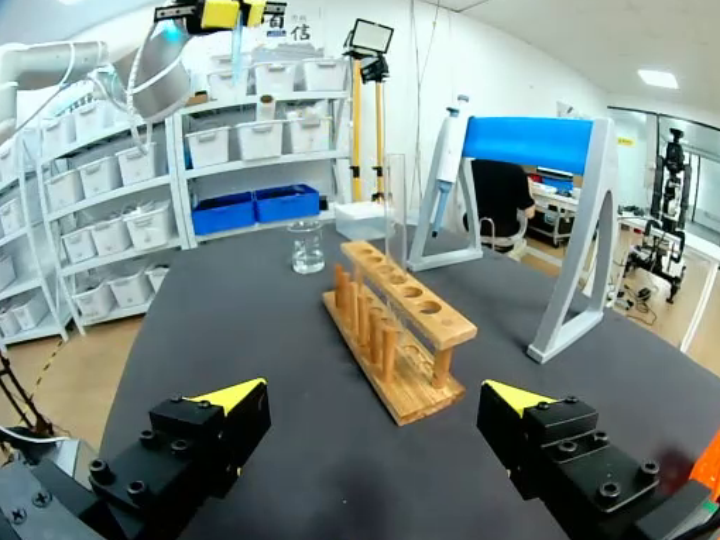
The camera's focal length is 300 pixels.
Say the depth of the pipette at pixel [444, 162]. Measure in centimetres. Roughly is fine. Somewhere near 41 centimetres.
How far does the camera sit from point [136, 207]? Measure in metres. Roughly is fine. 1.58 metres from the camera.
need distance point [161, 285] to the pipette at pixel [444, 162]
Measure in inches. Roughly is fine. It comes to 22 inches.
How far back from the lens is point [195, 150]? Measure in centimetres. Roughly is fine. I'd estimate 156 centimetres.
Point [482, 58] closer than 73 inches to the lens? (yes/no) No
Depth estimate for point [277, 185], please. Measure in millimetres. Approximately 2323 millimetres.
